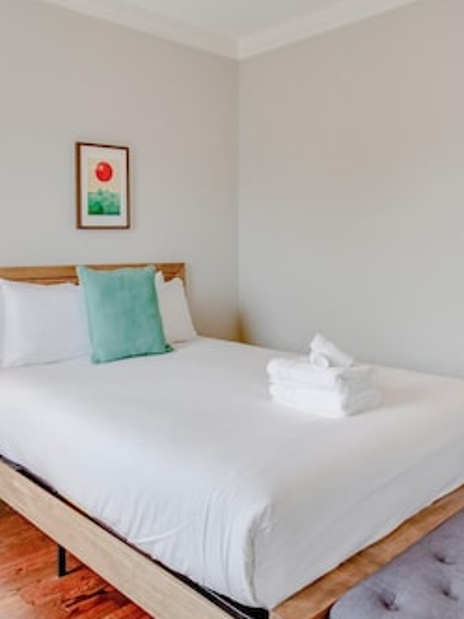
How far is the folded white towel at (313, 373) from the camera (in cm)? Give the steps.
Edges: (266, 369), (373, 382)
Physical size ≈ 38.3 cm
Size in the image = √((373 − 266)² + (382 − 369)²) = 108 px
Focal length ≈ 580 px
Depth = focal length × physical size ÷ size in the image = 580 × 38.3 ÷ 108 = 205.7 cm
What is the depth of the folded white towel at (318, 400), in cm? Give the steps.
Edges: (271, 397), (379, 401)
Physical size ≈ 37.8 cm
Size in the image = √((379 − 271)² + (401 − 397)²) = 108 px
Depth = focal length × physical size ÷ size in the image = 580 × 37.8 ÷ 108 = 203.0 cm
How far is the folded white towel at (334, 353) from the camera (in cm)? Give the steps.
Edges: (311, 339), (353, 365)
Physical size ≈ 18.2 cm
Size in the image = √((353 − 311)² + (365 − 339)²) = 49 px
Depth = focal length × physical size ÷ size in the image = 580 × 18.2 ÷ 49 = 215.4 cm
